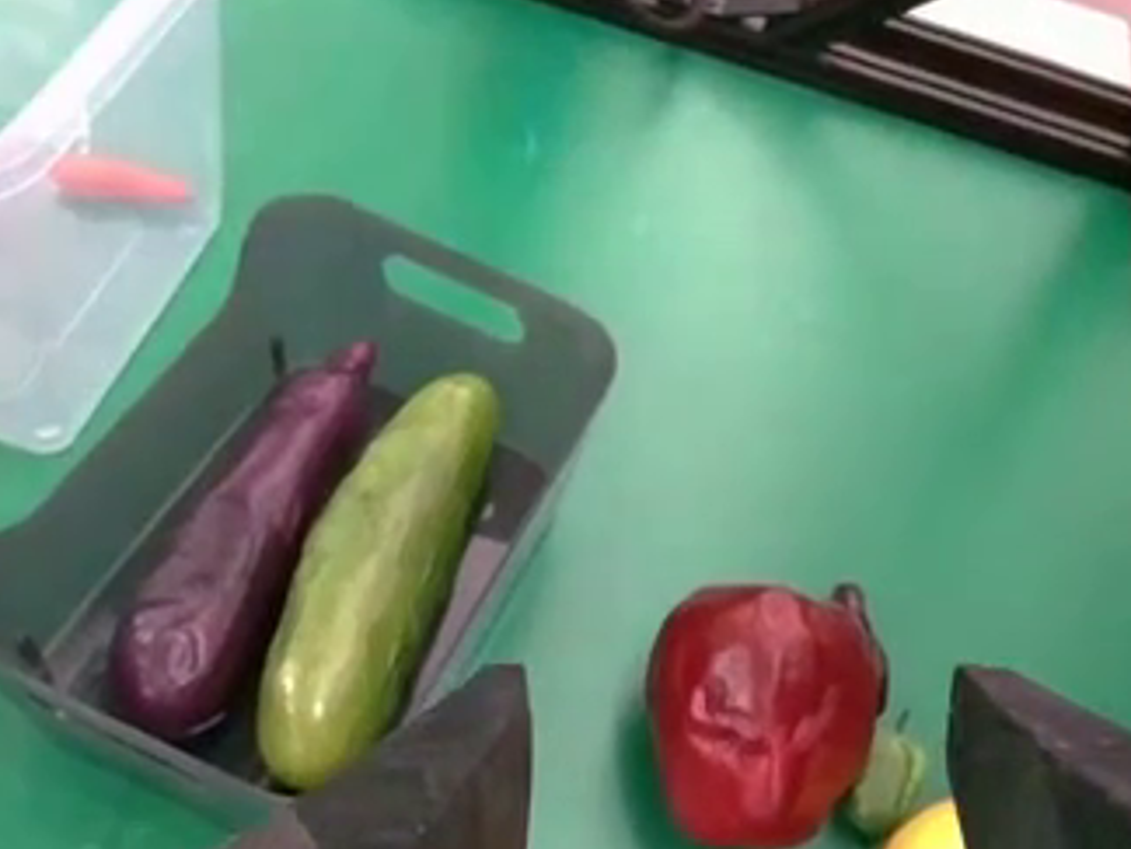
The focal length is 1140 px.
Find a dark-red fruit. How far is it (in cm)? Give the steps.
Pixel: (762, 714)
Opposite edges: (651, 717), (877, 717)
Apparent size = 877 - 651 = 226 px
True size: about 7.2 cm
Distance = focal length * true size / apparent size = 1140 * 7.2 / 226 = 36.3 cm
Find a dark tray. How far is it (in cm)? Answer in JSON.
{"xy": [71, 630], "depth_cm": 37.6}
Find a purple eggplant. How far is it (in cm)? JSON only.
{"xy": [228, 539], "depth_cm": 36.6}
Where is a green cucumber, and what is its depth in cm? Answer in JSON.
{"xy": [371, 574], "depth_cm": 36.2}
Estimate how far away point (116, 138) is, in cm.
35.8
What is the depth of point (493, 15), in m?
0.61
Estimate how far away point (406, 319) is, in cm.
42.5
